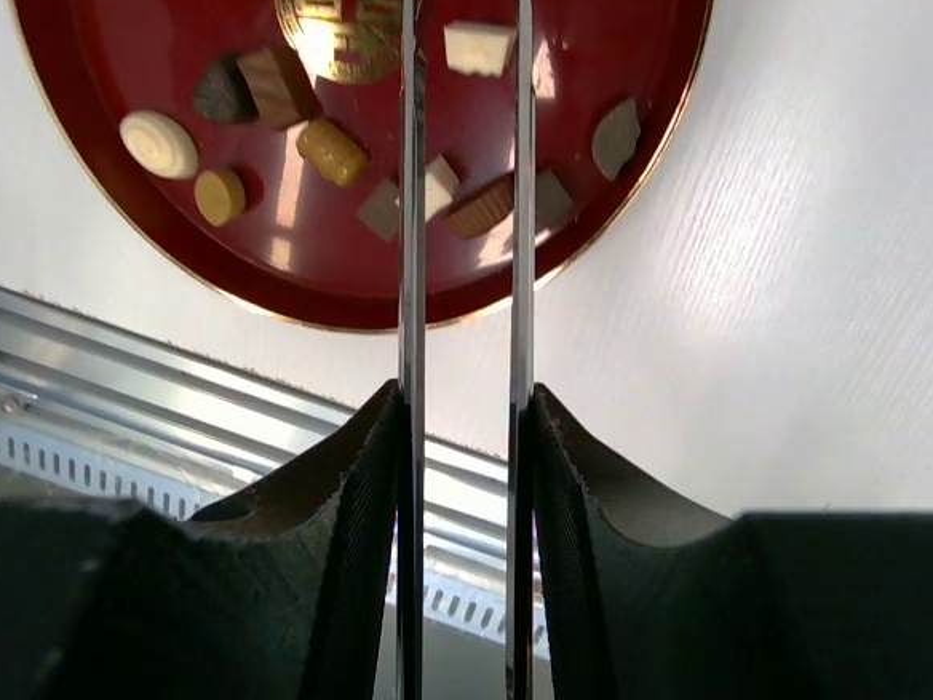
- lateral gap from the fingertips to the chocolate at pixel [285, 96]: 0.084 m to the left
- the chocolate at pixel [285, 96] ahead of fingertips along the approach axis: 0.173 m
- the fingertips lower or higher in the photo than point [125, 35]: lower
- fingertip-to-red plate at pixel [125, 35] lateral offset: 0.167 m to the left
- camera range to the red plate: 0.297 m
